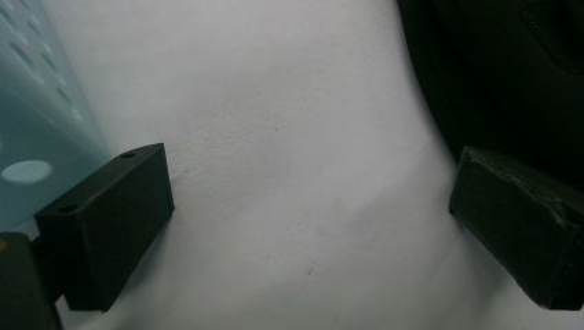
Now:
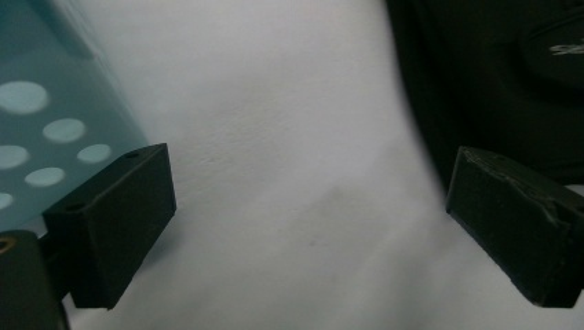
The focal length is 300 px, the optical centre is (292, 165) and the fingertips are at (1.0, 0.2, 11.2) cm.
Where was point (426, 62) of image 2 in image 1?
[445, 44]
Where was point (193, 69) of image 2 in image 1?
[167, 64]
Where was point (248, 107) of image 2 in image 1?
[230, 106]
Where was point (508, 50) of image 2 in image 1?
[551, 9]
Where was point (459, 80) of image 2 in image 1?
[488, 63]
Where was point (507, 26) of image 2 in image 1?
out of view
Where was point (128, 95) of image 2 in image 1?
[90, 97]
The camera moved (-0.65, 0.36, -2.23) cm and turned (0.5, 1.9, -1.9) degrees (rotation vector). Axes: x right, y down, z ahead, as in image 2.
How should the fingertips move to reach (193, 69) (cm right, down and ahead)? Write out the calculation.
Same point in image 1: (167, 64)
Lens distortion: small
With the camera's turn undone = (167, 64) rotated by (-0.5, -1.9, 1.9) degrees = (159, 61)
Disparity in x = 159 - 193 = -34 px
Pixels from centre = 159 - 292 = -133 px
Depth = (focal length * move right - pixels from centre * move ahead) / disparity = (300 * (-0.65) - (-133) * (-2.23)) / (-34) = (-195 - 296.59) / (-34) = -491.59 / (-34) = 14.5 cm
Right of the camera = (x - centre x) * depth / focal length = (193 - 292) * 14.5 / 300 = -4.8 cm
Down from the camera = (y - centre y) * depth / focal length = (69 - 165) * 14.5 / 300 = -4.6 cm
From the fingertips = (right, down, depth) - fingertips = (-4.8, -4.6, 14.5) - (1.0, 0.2, 11.2) = (-5.8, -4.8, 3.3) cm
Between the fingers? no
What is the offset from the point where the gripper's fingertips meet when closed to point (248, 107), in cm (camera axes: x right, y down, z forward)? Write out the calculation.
Same point in image 1: (230, 106)
Lens distortion: small
With the camera's turn undone = (230, 106) rotated by (-0.5, -1.9, 1.9) degrees = (222, 106)
Disparity in x = 222 - 248 = -26 px
Pixels from centre = 222 - 292 = -70 px
Depth = (focal length * move right - pixels from centre * move ahead) / disparity = (300 * (-0.65) - (-70) * (-2.23)) / (-26) = (-195 - 156.1) / (-26) = -351.1 / (-26) = 13.5 cm
Right of the camera = (x - centre x) * depth / focal length = (248 - 292) * 13.5 / 300 = -2.0 cm
Down from the camera = (y - centre y) * depth / focal length = (107 - 165) * 13.5 / 300 = -2.6 cm
From the fingertips = (right, down, depth) - fingertips = (-2.0, -2.6, 13.5) - (1.0, 0.2, 11.2) = (-3.0, -2.8, 2.3) cm
Between the fingers? no
